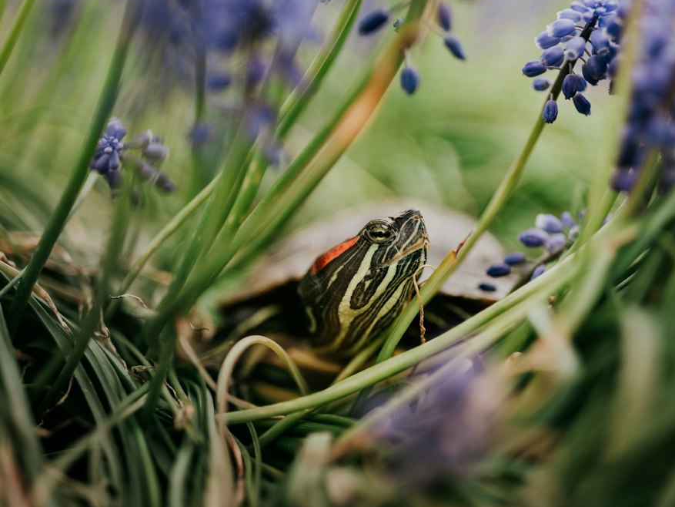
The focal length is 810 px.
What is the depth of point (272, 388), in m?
0.23
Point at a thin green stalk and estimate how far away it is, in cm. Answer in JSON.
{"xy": [314, 155], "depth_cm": 18.1}
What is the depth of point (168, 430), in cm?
18.5
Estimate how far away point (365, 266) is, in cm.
24.7
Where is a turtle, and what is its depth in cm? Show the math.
Pixel: (358, 278)
Edge pixels: (224, 315), (496, 241)
Apparent size = sqrt((496 - 224)**2 + (315 - 241)**2) = 282 px
Physical size ~ 9.2 cm
Depth = focal length * physical size / apparent size = 810 * 9.2 / 282 = 26.4 cm
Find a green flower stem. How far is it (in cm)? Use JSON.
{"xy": [631, 33], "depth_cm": 15.9}
